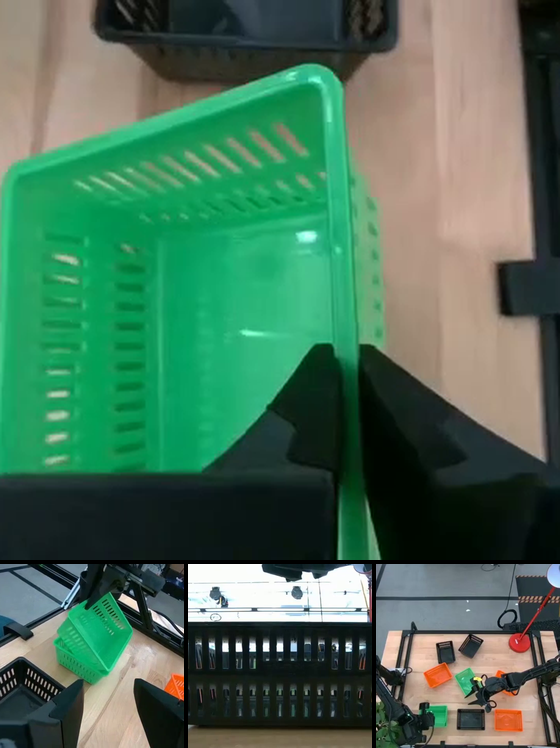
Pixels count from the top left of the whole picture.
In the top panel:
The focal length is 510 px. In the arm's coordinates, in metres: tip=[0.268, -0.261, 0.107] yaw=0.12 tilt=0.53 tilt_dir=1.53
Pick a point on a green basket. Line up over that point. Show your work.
Green basket: at (185, 293)
Where the gripper would land: (299, 373)
Error right in the image ≈ -0.046 m
Error up in the image ≈ 0.029 m
Image right, in the arm's axes = (cos(yaw), sin(yaw)) = (cos(0.12), sin(0.12)) = (0.993, 0.120)
Image up, in the arm's axes = (-sin(yaw), cos(yaw)) = (-0.120, 0.993)
Move = error right × image right + error up × image up = -0.046 × (0.993, 0.120) + 0.029 × (-0.120, 0.993) = (-0.049, 0.023) m
New position = tip + move = (0.268, -0.261) + (-0.049, 0.023) = (0.219, -0.238) m
Distance to move = √((-0.049)² + 0.023²) = 0.054 m
Lined up already (within 0.02 m)? 0.054 ≥ 0.02, so no
